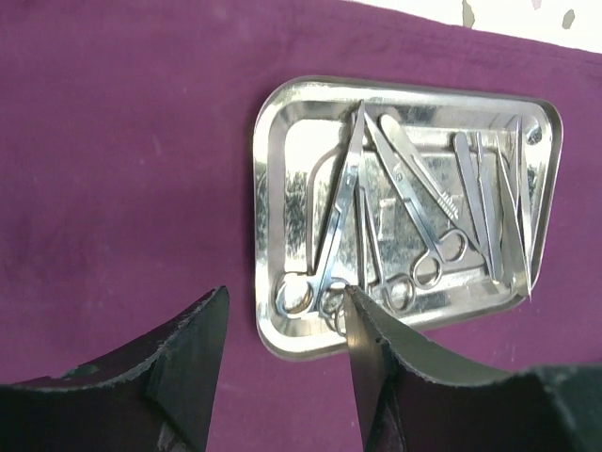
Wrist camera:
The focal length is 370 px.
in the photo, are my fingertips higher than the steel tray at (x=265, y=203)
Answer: No.
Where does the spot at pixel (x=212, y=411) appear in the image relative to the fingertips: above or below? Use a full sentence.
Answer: In the image, the spot at pixel (x=212, y=411) is below the fingertips.
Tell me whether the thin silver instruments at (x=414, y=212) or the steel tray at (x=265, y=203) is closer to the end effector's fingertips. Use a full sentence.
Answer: If you compare the thin silver instruments at (x=414, y=212) and the steel tray at (x=265, y=203), the one nearest the gripper jaws is the steel tray.
